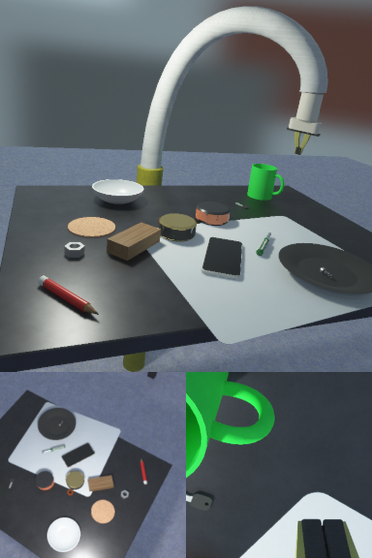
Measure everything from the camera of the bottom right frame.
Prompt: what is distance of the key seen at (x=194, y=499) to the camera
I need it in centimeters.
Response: 34 cm

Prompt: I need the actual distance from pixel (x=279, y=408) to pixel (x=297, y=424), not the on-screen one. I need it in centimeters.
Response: 2 cm

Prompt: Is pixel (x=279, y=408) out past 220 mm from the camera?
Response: Yes

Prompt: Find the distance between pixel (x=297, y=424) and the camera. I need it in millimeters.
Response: 296 mm

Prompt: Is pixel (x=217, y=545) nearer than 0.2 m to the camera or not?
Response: No

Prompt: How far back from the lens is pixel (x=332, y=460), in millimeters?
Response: 318 mm

